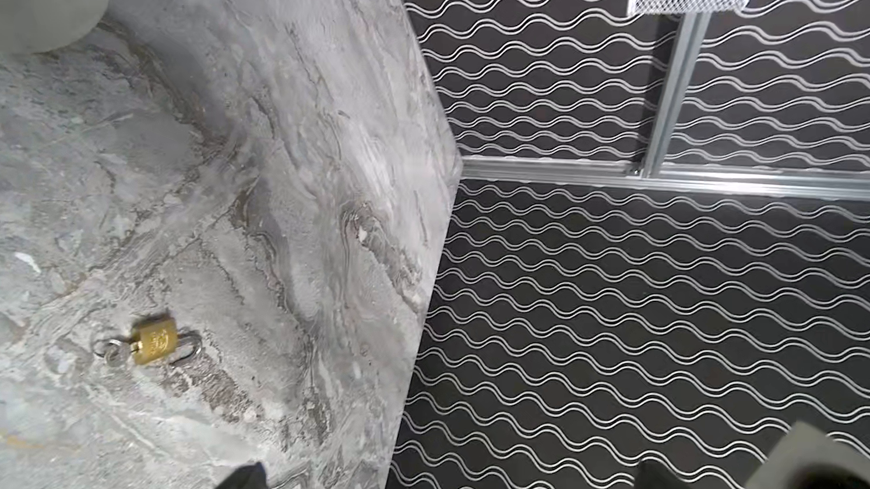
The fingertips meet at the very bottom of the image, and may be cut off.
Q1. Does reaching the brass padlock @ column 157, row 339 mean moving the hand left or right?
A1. left

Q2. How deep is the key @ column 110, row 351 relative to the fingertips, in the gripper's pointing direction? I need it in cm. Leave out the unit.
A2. 13.7

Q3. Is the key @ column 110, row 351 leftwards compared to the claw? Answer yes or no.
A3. Yes.

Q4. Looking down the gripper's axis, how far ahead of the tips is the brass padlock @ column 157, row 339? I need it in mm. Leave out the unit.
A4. 154

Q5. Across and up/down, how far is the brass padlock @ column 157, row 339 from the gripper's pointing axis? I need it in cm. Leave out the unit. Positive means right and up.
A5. -20.1, -9.1

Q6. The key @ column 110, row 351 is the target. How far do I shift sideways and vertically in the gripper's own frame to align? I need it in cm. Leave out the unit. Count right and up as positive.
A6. -21.8, -8.6

